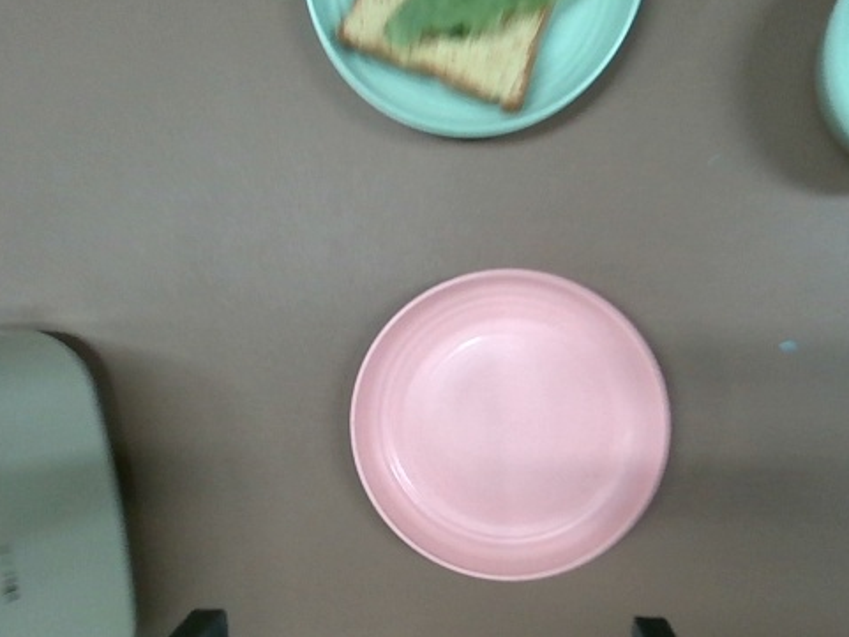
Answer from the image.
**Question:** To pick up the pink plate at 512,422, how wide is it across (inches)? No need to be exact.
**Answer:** Around 8 in

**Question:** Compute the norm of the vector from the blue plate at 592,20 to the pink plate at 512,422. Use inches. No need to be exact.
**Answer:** Around 10 in

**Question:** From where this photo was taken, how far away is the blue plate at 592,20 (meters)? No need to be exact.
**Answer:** Around 0.40 m

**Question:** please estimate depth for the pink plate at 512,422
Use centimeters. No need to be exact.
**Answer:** Around 45 cm

